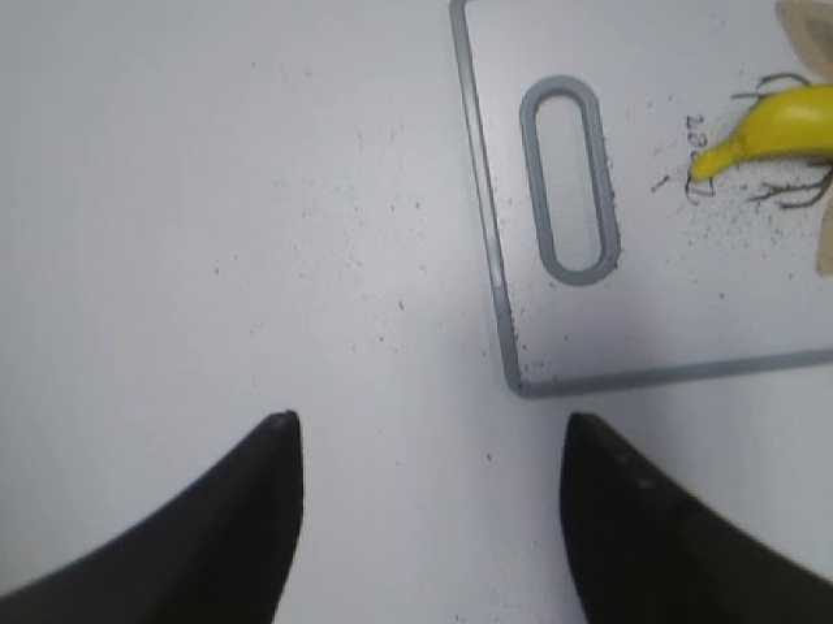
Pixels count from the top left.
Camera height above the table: 345 mm
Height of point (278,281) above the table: 0 mm
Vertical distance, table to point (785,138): 26 mm
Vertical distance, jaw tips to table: 228 mm
